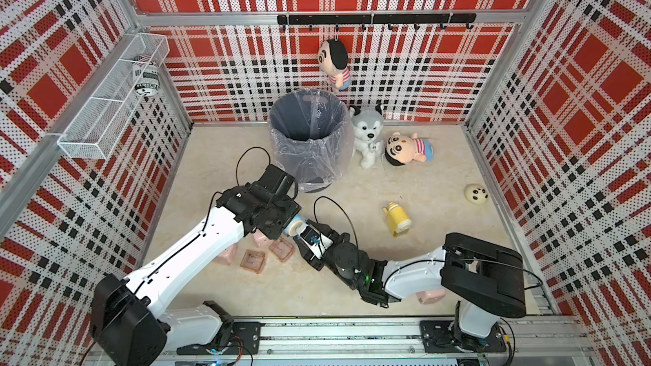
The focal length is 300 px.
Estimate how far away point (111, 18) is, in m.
0.830
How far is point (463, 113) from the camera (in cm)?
124.2
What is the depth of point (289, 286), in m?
0.840
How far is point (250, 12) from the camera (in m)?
0.914
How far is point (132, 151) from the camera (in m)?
0.924
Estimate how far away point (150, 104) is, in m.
1.027
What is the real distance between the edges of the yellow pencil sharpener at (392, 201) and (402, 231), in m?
0.089
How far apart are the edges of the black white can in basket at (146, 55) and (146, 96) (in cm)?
13.8
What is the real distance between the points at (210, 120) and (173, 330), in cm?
92.3
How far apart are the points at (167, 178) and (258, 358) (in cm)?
70.1
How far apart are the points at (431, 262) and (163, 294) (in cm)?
42.9
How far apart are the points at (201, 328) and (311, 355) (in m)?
0.299
